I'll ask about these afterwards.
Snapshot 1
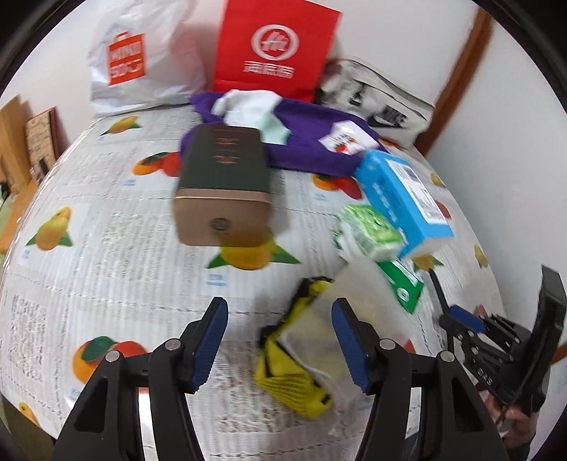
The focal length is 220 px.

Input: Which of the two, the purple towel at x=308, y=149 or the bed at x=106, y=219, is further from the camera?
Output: purple towel
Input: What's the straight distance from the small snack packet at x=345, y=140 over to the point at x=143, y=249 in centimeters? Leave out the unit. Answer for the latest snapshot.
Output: 34.8
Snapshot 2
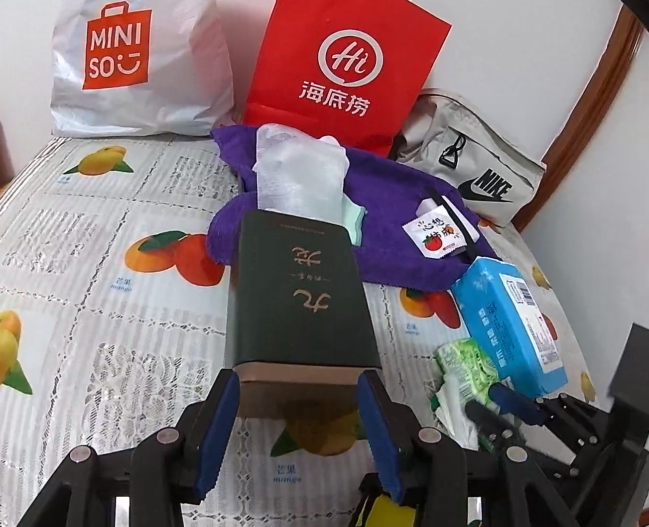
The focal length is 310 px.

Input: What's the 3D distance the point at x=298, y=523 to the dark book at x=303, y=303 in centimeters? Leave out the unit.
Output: 13.1
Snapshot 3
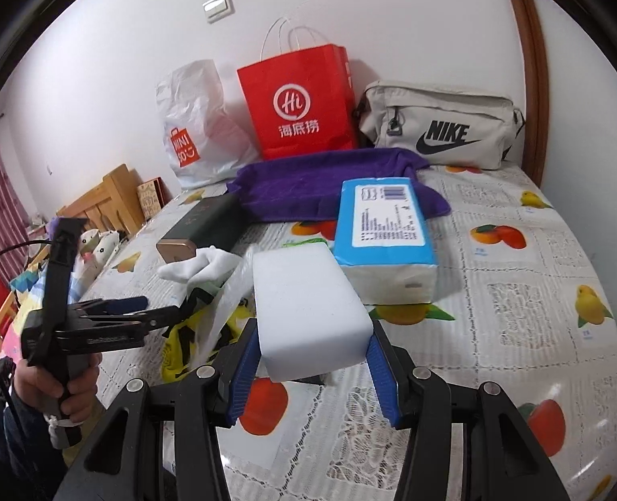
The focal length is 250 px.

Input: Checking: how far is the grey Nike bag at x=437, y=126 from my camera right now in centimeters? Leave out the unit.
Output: 39.4
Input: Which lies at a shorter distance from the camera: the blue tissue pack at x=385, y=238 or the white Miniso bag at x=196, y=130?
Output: blue tissue pack
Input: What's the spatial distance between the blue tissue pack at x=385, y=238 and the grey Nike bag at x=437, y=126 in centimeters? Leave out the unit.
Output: 35.3
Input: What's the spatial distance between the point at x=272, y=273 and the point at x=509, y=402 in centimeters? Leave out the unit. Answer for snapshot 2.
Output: 21.2
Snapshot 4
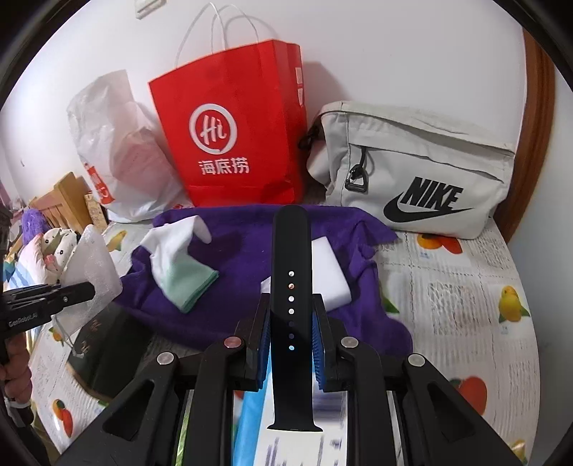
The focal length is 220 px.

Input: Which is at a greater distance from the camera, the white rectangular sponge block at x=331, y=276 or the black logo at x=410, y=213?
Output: black logo
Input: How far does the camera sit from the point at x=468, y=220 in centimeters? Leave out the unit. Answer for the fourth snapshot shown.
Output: 25.7
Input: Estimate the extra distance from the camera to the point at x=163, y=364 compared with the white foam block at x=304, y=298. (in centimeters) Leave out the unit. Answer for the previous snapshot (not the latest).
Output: 7.2
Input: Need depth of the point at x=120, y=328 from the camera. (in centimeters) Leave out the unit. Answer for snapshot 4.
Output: 17.7
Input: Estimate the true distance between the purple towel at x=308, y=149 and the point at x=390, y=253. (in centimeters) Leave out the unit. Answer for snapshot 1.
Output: 16.8
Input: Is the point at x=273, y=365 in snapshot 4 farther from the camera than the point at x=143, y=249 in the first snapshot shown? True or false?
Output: false
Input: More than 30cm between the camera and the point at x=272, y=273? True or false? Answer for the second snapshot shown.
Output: false
